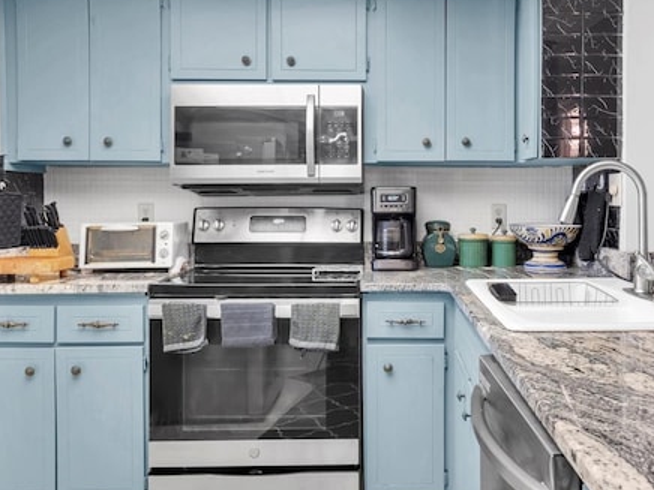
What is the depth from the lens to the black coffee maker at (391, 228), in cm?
268.6
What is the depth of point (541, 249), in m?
2.621
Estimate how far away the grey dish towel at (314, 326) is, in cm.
233.8
